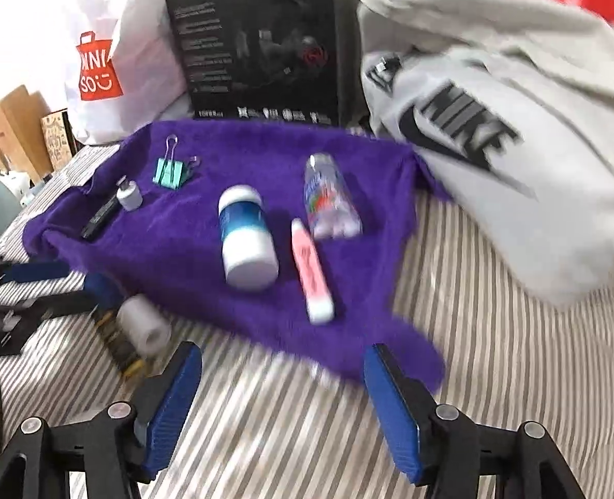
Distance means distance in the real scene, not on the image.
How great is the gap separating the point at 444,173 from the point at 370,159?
74mm

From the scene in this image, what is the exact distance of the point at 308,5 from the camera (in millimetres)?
256

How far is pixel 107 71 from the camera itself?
0.29 meters

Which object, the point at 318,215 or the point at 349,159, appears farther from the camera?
the point at 349,159

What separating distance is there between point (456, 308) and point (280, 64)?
305 mm

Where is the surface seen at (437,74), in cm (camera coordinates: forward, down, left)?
(22.4, -14.8, -11.2)

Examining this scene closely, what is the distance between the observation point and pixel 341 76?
31.4cm

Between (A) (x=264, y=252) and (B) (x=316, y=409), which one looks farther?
(A) (x=264, y=252)

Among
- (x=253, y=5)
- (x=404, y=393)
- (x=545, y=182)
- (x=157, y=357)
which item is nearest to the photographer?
(x=404, y=393)

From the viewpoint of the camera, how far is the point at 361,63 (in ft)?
1.03

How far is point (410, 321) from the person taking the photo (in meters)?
0.20

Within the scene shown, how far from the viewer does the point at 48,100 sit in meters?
0.59

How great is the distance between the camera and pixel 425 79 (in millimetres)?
234

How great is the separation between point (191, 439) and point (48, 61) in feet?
2.92

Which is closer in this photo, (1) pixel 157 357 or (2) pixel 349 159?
(1) pixel 157 357

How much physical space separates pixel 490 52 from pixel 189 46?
0.34 meters

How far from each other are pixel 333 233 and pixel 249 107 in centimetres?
23.4

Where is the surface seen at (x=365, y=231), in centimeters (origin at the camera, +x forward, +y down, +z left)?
(25.0, -1.5, -4.7)

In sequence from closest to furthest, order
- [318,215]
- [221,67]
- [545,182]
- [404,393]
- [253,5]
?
[404,393] → [545,182] → [318,215] → [253,5] → [221,67]

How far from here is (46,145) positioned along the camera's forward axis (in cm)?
65.2

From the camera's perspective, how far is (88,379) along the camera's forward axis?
0.18 meters

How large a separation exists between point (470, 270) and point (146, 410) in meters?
0.23

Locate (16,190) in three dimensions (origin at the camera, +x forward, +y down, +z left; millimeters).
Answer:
(710, -215, 947)
